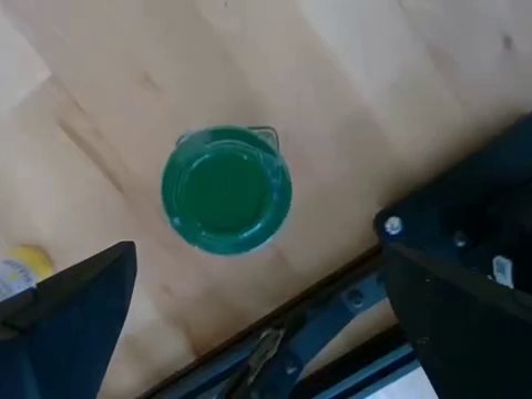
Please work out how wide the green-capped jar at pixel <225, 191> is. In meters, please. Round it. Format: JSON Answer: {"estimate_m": 0.05}
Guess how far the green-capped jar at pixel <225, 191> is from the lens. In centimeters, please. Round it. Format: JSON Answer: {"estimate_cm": 12}
